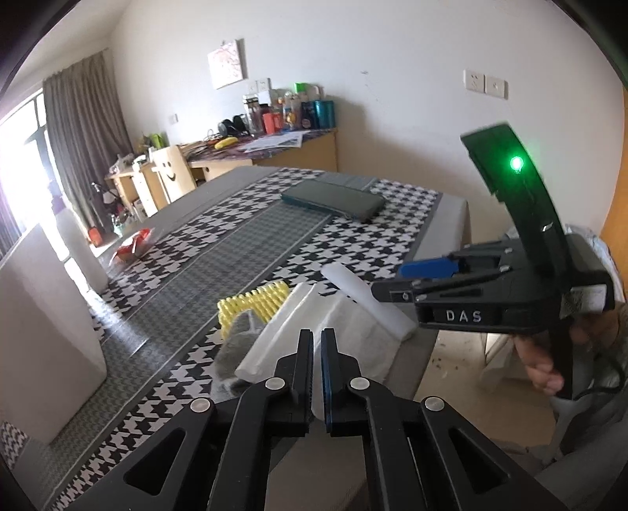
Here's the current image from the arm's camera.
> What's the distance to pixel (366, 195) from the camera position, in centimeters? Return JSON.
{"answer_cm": 35.8}
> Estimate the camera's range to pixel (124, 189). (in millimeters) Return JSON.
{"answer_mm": 1807}
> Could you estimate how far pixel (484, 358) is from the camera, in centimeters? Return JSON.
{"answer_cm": 81.8}
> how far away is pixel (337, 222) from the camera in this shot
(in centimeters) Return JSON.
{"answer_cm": 32.9}
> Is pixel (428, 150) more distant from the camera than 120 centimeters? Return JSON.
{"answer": false}
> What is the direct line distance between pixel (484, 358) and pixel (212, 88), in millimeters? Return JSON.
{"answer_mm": 2252}
